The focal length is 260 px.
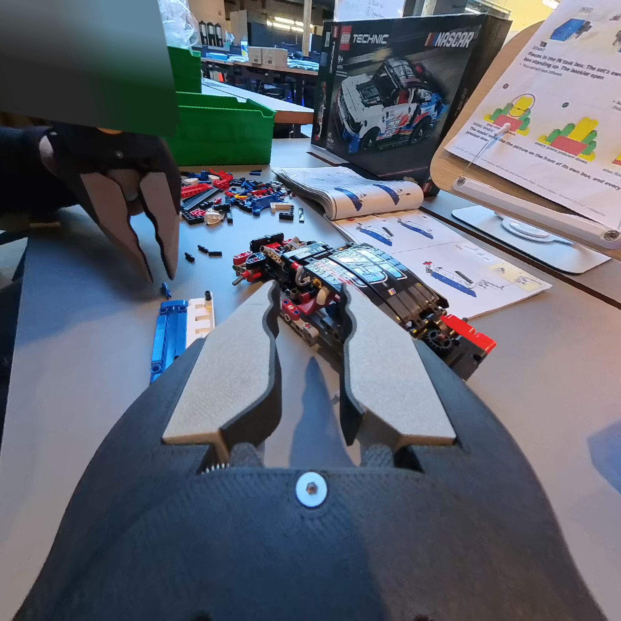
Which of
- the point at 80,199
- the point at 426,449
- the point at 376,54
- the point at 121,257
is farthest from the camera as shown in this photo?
the point at 376,54

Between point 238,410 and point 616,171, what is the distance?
49.4 centimetres

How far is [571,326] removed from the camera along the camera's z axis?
0.958ft

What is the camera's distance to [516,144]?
1.223 ft

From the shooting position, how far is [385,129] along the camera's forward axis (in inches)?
23.03

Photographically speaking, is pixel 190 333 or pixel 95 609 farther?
pixel 190 333

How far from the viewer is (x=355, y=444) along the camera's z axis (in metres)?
0.176

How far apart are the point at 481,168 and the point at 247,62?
12.555 feet

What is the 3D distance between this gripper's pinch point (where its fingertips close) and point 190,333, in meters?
0.127

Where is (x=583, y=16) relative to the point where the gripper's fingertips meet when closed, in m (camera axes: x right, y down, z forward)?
(0.352, -0.365, 0.183)

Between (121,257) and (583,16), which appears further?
(583,16)

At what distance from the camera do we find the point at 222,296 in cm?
27.0

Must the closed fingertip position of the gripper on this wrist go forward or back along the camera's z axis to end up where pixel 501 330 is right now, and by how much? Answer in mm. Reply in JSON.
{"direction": "forward", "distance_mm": 123}

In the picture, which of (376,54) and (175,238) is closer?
(175,238)

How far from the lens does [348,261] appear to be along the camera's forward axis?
8.39 inches

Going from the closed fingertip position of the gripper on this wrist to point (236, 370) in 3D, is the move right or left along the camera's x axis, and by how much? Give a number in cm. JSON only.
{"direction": "left", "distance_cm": 2.3}

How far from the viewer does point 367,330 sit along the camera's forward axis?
3.89 inches

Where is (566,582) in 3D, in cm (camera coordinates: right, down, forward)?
(4.2, 4.4, 4.2)

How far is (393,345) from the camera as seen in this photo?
0.091 meters

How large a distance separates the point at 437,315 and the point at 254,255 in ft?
0.623

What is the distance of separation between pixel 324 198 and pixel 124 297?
30.7 cm

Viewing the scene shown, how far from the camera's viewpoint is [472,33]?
1.311ft

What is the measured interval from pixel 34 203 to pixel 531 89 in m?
0.665

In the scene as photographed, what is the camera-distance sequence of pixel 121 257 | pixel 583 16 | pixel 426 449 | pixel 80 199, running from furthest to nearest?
pixel 583 16
pixel 121 257
pixel 80 199
pixel 426 449

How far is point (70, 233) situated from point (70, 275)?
96mm

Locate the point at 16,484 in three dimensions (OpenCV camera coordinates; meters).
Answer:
(-0.161, 0.095, 0.143)

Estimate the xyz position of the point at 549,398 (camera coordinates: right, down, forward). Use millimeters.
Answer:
(201, 74, 219)
